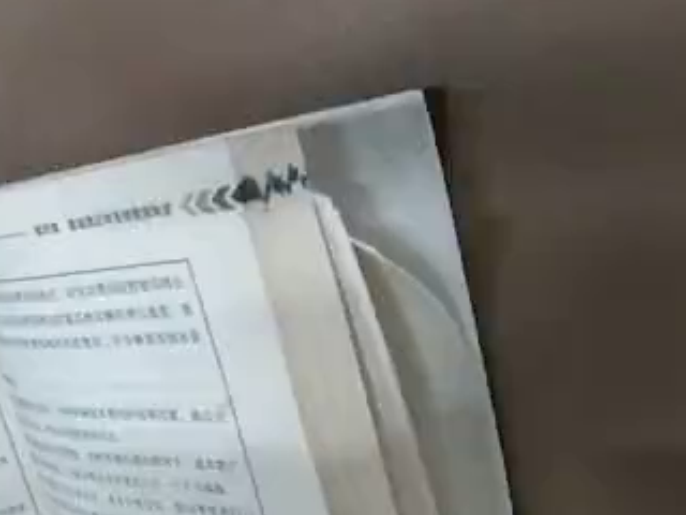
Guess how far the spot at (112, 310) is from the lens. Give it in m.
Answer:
0.216
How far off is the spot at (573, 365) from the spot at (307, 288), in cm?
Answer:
6.2
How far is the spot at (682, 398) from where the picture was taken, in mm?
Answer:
178
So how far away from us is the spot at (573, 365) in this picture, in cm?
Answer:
18.8
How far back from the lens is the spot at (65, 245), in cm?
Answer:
22.0
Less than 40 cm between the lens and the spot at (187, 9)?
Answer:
yes
